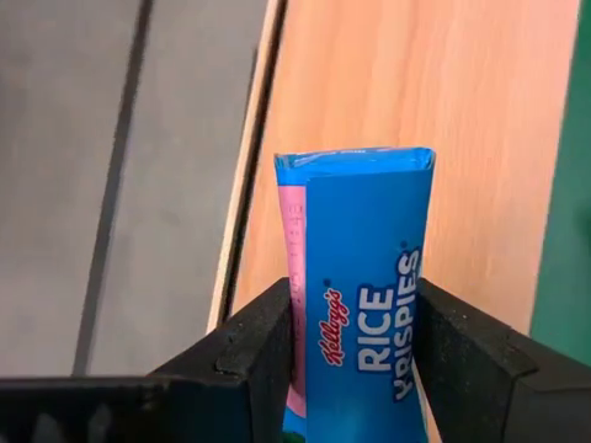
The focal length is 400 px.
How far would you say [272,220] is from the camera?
0.286 metres

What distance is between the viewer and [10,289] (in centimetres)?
180.3

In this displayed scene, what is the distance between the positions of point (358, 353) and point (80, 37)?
2134 mm

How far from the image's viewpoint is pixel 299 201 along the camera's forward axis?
81 millimetres

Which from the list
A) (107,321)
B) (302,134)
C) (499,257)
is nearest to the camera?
(499,257)

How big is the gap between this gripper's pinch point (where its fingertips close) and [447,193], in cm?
15.6

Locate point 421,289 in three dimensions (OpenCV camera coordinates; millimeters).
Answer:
(30, 16, 94)

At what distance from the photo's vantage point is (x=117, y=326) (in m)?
1.561

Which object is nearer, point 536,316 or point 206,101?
point 536,316

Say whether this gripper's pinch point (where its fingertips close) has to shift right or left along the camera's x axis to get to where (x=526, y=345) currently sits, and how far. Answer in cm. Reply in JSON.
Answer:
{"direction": "right", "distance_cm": 2.3}

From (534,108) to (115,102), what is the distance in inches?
70.09

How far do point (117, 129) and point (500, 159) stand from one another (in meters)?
1.722

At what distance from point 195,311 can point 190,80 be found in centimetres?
88.7

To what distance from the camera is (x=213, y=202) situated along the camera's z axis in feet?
4.831

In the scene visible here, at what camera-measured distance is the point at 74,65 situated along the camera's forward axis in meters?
1.794

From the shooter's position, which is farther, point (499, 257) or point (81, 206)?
point (81, 206)

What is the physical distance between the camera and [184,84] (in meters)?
1.590

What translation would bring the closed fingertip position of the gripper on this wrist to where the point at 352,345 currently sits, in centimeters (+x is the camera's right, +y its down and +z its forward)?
(-0.3, 0.7, -2.3)

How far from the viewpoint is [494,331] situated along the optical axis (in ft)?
0.233

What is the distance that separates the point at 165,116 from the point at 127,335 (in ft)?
2.822

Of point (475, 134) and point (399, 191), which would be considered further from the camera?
point (475, 134)

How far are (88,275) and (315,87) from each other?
1.644 metres

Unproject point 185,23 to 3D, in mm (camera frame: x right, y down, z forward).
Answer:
(-442, -796, 1629)

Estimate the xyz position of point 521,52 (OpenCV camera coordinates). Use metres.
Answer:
(0.136, -0.102, 0.232)

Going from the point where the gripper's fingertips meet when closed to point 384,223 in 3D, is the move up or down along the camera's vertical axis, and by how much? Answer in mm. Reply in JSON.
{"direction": "up", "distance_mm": 20}

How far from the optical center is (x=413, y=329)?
0.088 meters

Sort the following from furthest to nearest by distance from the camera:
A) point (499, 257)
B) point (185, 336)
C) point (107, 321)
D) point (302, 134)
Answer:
1. point (107, 321)
2. point (185, 336)
3. point (302, 134)
4. point (499, 257)
